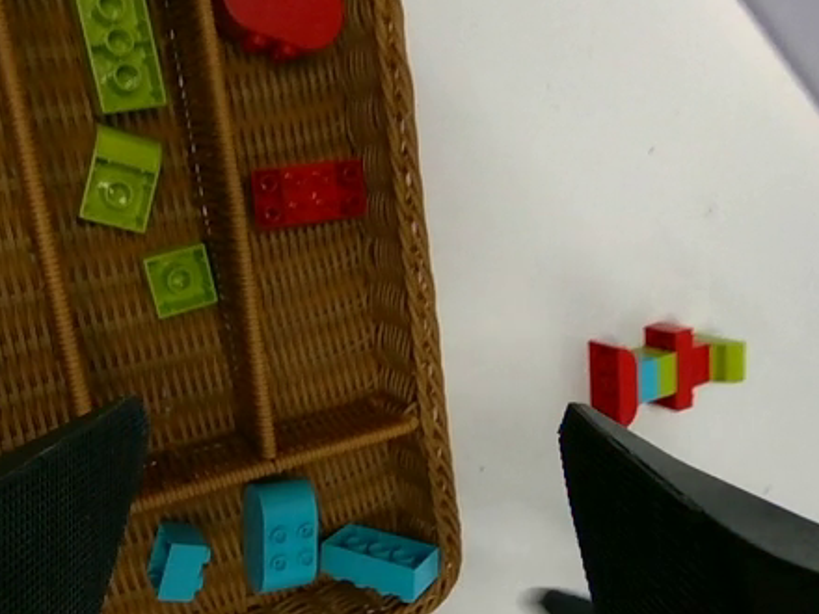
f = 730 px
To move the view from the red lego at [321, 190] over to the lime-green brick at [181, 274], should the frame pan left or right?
left
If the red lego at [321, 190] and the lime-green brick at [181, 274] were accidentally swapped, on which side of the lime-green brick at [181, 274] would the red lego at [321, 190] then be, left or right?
left
